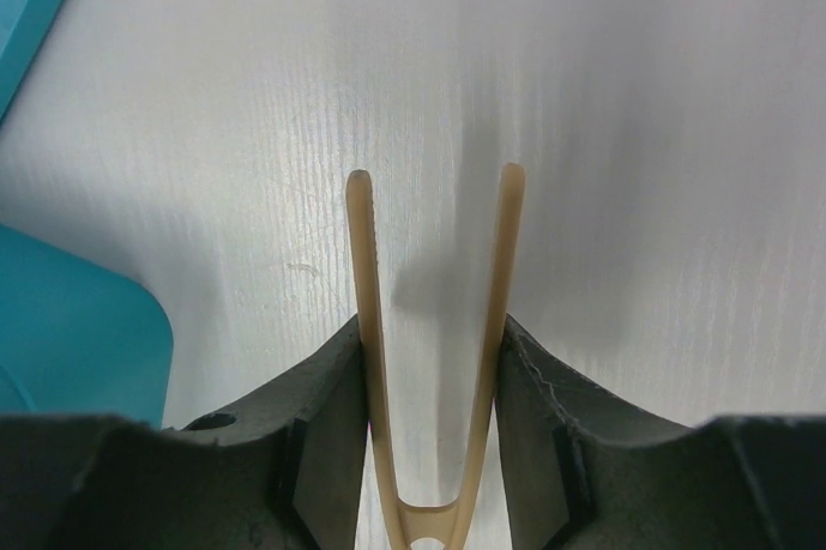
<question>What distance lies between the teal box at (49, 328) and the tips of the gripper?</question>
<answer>4.3 inches</answer>
